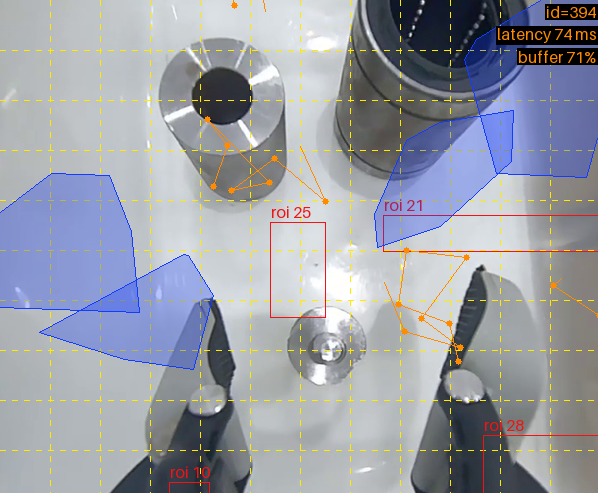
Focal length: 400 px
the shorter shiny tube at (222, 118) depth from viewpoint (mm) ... 139
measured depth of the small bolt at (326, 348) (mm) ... 125
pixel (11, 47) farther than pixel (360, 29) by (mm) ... 63
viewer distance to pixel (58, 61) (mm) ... 178
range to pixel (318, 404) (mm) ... 167
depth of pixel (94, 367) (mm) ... 166
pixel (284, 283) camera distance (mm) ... 173
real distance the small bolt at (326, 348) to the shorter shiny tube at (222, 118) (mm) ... 83
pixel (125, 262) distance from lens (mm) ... 172
